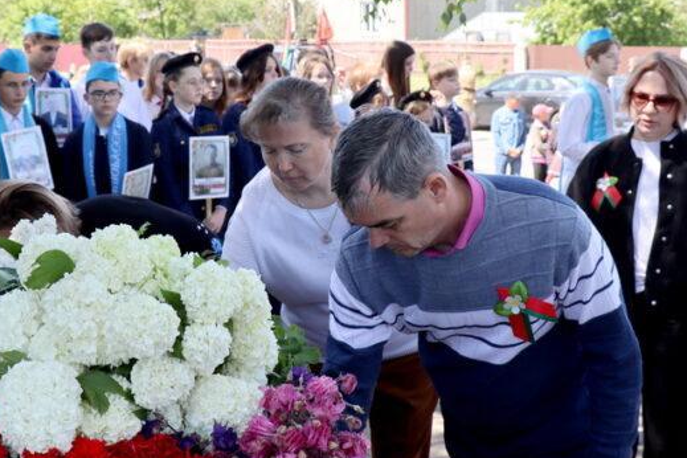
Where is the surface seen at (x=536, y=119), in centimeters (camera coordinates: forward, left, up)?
(1254, -226, 128)

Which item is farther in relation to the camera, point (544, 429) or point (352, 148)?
point (544, 429)

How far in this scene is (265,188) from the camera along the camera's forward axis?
10.6 feet

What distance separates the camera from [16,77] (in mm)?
5321

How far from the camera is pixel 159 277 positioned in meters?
2.24

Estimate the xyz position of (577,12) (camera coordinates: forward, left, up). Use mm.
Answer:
(35587, -7778, 7191)

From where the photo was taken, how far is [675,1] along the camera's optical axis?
121ft

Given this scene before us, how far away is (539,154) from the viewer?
12526mm

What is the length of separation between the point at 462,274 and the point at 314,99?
2.75 feet

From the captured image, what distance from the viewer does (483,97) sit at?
75.8 ft

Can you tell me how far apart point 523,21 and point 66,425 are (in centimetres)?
3821

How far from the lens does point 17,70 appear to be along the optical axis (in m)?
5.33

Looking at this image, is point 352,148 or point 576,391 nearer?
point 352,148

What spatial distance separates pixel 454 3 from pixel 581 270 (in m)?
3.59

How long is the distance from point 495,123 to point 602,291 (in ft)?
34.2

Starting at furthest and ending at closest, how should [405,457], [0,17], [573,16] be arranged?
[0,17] → [573,16] → [405,457]

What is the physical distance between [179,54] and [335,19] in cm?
5393

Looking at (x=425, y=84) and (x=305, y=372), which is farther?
(x=425, y=84)

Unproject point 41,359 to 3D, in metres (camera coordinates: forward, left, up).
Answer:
(2.09, 0.60, -0.26)

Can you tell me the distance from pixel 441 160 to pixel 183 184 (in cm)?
379

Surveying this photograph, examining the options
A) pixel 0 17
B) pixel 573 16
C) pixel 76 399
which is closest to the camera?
pixel 76 399

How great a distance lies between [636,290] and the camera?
4.06 m

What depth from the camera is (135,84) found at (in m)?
7.76
